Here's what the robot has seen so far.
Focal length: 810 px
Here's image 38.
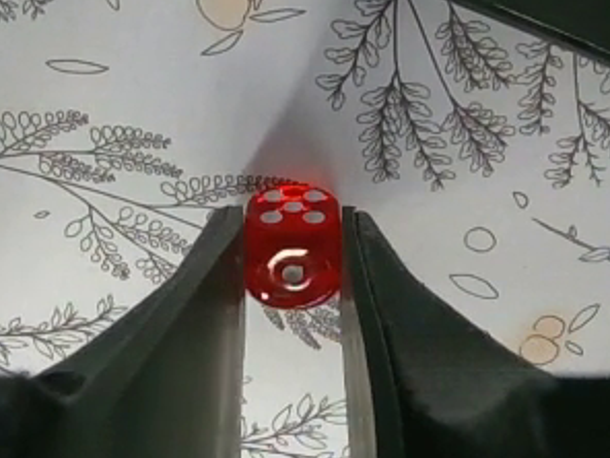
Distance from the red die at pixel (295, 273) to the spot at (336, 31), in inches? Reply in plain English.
The real-world distance between the spot at (336, 31) and the red die at pixel (295, 273) is approximately 1.7 inches.
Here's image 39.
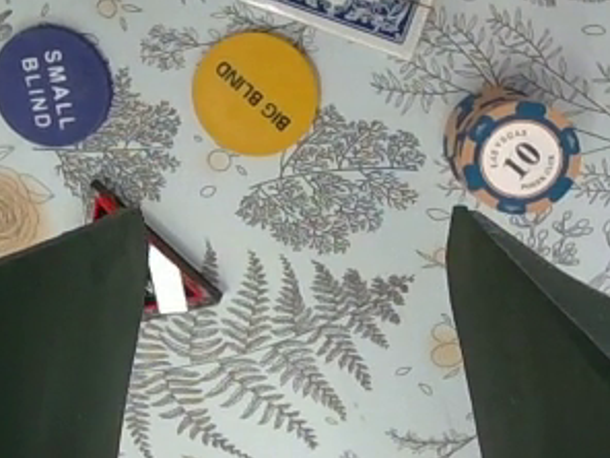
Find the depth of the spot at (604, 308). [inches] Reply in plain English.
The camera depth at the spot at (604, 308) is 3.8 inches.
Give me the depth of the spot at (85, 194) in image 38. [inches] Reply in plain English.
The camera's distance to the spot at (85, 194) in image 38 comes out to 6.3 inches.
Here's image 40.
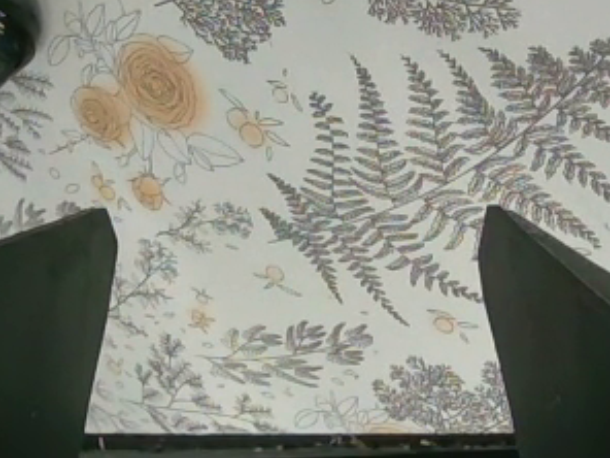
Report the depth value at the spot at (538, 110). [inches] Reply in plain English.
The spot at (538, 110) sits 9.2 inches from the camera.
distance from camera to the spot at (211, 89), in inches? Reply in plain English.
Relative to the camera, the spot at (211, 89) sits at a depth of 11.6 inches.
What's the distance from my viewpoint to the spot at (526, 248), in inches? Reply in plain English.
The spot at (526, 248) has a depth from the camera of 4.8 inches.
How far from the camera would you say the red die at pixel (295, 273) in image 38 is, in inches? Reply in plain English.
The distance between the lens and the red die at pixel (295, 273) in image 38 is 5.8 inches.
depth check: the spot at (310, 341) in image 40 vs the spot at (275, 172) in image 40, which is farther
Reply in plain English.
Comparing the spot at (310, 341) in image 40 with the spot at (275, 172) in image 40, the object at greater depth is the spot at (310, 341) in image 40.
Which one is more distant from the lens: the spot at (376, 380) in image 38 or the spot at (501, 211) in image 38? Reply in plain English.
As for the spot at (376, 380) in image 38 and the spot at (501, 211) in image 38, the farther away is the spot at (501, 211) in image 38.
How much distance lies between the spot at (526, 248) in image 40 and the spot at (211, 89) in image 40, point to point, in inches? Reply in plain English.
From the spot at (526, 248) in image 40 to the spot at (211, 89) in image 40 it is 7.6 inches.
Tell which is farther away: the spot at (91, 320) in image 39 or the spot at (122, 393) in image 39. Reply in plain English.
Comparing the spot at (122, 393) in image 39 and the spot at (91, 320) in image 39, the more distant object is the spot at (122, 393) in image 39.
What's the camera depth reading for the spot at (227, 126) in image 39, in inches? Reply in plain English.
The camera's distance to the spot at (227, 126) in image 39 comes out to 12.1 inches.
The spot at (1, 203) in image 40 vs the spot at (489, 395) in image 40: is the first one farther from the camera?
yes
